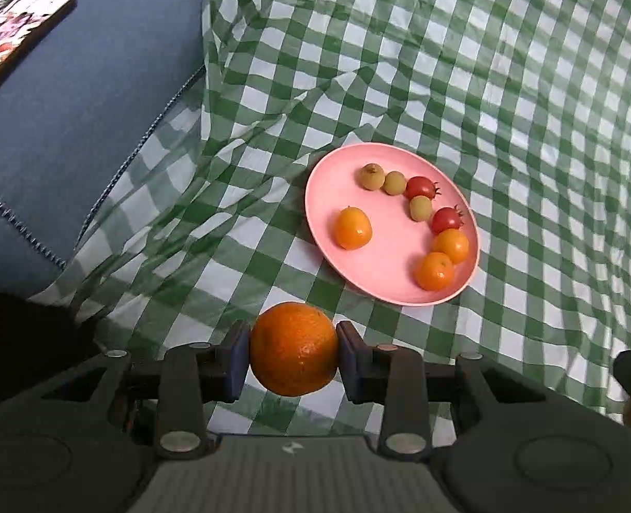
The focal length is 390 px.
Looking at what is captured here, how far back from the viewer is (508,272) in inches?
16.34

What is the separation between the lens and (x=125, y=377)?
0.08 metres

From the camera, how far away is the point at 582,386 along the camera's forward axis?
1.175 ft

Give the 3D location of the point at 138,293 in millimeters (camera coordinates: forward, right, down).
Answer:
(293, -145, 32)

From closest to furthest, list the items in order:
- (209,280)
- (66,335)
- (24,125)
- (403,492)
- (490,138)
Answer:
(403,492)
(24,125)
(66,335)
(209,280)
(490,138)

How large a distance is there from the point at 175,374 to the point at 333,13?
1.869 ft

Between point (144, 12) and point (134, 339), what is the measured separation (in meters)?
0.30

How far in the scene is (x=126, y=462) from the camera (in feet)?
0.17

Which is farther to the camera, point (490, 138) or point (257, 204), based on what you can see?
point (490, 138)

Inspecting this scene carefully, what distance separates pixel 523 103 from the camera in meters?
0.53

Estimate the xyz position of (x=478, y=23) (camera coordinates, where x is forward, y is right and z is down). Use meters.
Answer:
(0.499, 0.271, -0.373)

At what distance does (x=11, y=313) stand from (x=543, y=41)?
79.3 centimetres

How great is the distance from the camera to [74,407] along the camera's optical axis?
0.06 metres

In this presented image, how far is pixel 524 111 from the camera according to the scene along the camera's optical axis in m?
0.53

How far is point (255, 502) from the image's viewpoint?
4.7 cm

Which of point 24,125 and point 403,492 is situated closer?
point 403,492

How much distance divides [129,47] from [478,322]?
0.42 meters

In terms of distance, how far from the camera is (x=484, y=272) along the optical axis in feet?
1.33

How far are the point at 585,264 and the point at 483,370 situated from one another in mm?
509

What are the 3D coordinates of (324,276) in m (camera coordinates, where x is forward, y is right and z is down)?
(0.357, 0.008, 0.018)

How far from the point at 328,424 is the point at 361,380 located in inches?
8.70

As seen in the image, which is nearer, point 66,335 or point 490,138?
point 66,335

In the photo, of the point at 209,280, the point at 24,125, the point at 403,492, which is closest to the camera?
the point at 403,492
